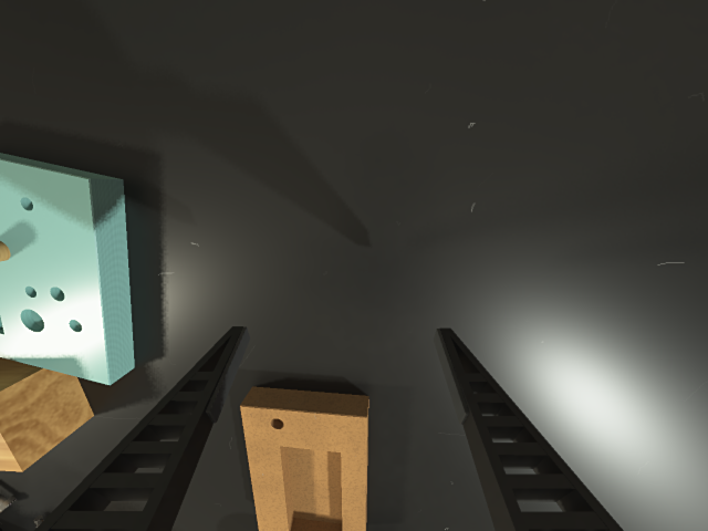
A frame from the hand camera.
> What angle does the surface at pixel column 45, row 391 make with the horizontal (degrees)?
90°
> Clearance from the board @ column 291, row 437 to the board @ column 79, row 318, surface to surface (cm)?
8.2 cm
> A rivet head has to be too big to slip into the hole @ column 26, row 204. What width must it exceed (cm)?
0.7 cm
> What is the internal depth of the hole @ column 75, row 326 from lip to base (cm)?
0.3 cm
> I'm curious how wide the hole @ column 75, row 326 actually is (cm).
0.8 cm
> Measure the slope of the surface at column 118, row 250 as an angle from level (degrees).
90°
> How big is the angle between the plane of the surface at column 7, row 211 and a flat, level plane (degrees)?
0°
